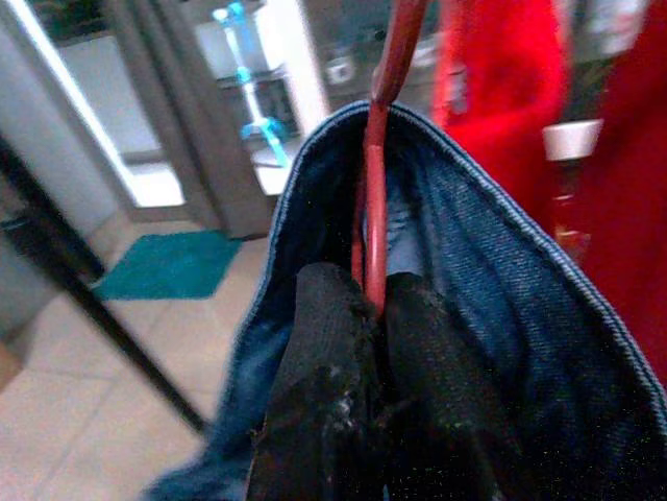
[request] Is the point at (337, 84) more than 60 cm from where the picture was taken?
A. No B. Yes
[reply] B
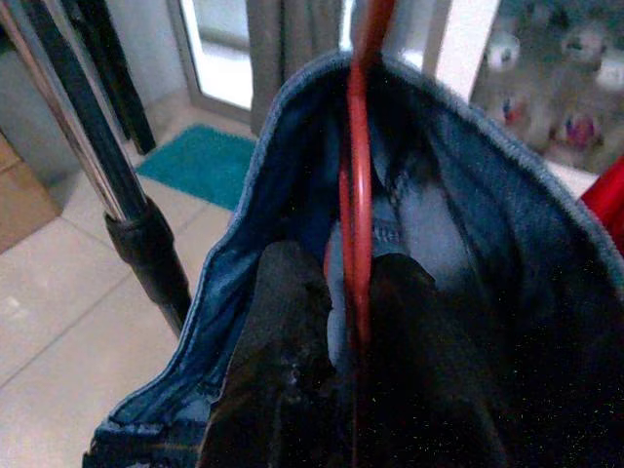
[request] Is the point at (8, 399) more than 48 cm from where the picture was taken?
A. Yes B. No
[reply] A
